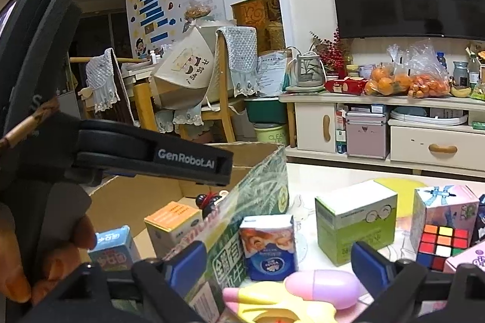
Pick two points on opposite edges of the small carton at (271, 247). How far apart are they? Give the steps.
Actual size: about 5.2 cm
Edges: (244, 250), (294, 245)
Size in pixels = sqrt((294 - 244)^2 + (250 - 245)^2) = 50 px
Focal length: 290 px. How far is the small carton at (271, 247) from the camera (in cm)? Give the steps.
Depth = focal length * actual size / size in pixels = 290 * 5.2 / 50 = 30.2 cm
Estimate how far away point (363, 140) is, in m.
1.399
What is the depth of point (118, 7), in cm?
353.5
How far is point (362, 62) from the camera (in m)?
1.539
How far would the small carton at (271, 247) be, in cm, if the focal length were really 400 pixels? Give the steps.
Depth = focal length * actual size / size in pixels = 400 * 5.2 / 50 = 41.6 cm
